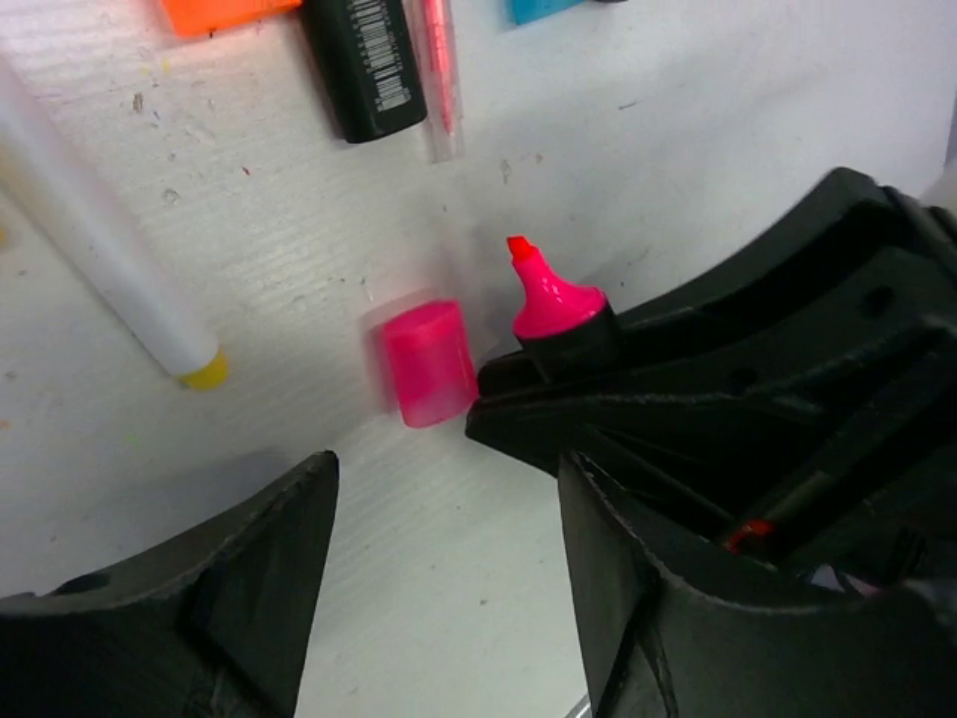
- If the pink cap at 426,343 had been mistakenly moved to exactly where the yellow cap at 204,380 is, which way would it need to go back in the image, right or left?
- right
- A person stands across from the camera looking straight at it. To that person, is the pink cap at 426,343 on the left or right side of the yellow cap at 204,380?
- left
